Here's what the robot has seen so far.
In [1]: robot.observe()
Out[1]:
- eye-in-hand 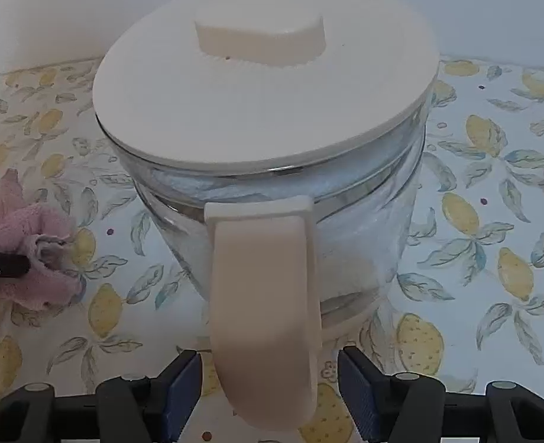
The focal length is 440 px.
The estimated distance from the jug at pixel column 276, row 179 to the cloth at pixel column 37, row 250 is 9.5 inches.
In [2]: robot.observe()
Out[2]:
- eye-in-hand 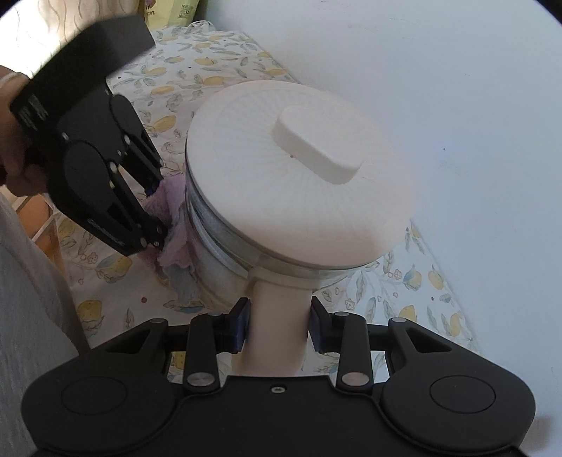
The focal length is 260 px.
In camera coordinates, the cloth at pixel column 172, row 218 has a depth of 8.4 inches.
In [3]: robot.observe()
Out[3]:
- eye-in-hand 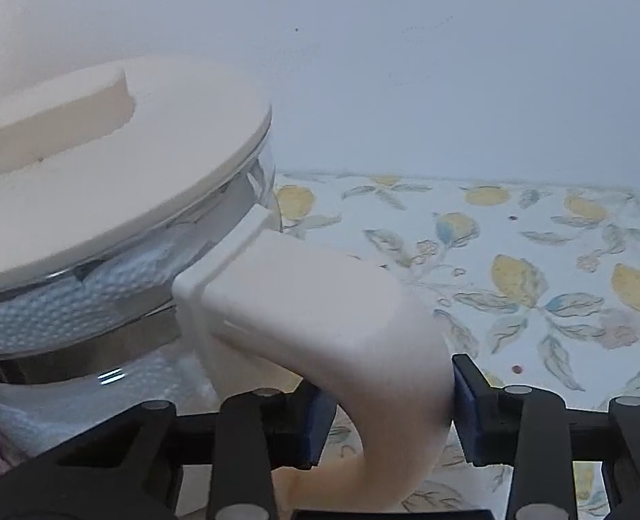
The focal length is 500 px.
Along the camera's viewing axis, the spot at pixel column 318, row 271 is 4.3 inches out.
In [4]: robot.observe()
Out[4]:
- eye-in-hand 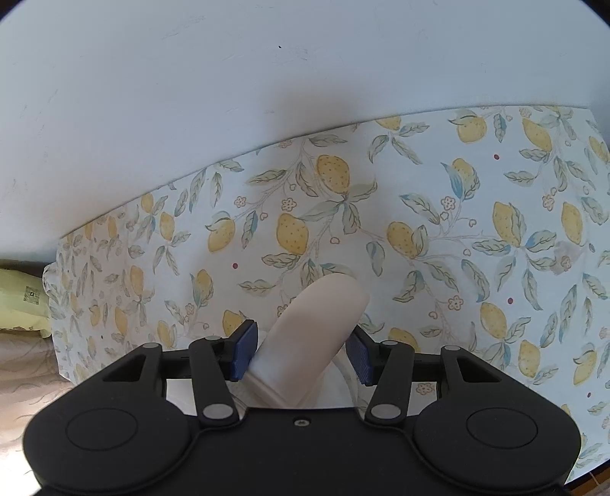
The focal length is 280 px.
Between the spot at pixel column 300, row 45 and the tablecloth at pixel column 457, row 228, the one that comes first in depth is the spot at pixel column 300, row 45.
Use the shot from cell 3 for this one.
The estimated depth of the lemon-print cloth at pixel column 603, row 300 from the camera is 11.8 inches.
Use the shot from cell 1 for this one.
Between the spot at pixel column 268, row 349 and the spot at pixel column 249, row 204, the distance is 1.9 inches.
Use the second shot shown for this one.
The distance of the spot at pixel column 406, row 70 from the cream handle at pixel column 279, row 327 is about 15.9 inches.
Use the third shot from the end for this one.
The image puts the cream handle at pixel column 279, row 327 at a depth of 4.9 inches.
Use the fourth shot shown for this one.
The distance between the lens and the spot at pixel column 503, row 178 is 8.7 inches.
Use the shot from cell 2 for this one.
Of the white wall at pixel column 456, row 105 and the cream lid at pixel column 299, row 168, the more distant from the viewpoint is the white wall.
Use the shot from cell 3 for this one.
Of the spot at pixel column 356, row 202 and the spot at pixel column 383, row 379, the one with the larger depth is the spot at pixel column 356, row 202.
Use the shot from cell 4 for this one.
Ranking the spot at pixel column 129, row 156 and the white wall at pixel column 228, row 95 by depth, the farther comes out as the spot at pixel column 129, row 156.
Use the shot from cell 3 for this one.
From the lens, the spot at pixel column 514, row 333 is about 11.5 inches away.
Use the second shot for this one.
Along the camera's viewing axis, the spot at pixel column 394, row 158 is 6.1 inches out.
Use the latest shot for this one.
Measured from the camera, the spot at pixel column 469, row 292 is 9.1 inches away.
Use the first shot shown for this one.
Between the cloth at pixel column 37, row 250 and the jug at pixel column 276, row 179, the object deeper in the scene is the cloth.
